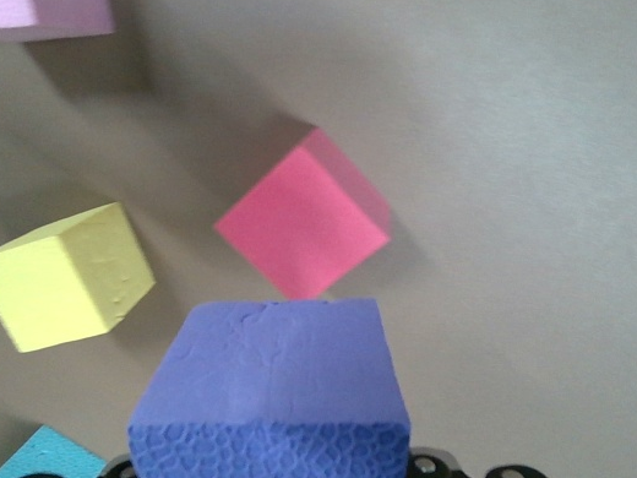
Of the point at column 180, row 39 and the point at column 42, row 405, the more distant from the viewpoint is the point at column 42, row 405.
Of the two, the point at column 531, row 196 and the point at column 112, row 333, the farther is the point at column 112, row 333.
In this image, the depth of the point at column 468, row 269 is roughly 27.9 centimetres.
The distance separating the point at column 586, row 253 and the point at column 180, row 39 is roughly 25.5 centimetres.
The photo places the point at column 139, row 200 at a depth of 29.3 centimetres.
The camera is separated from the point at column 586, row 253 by 26.6 centimetres.
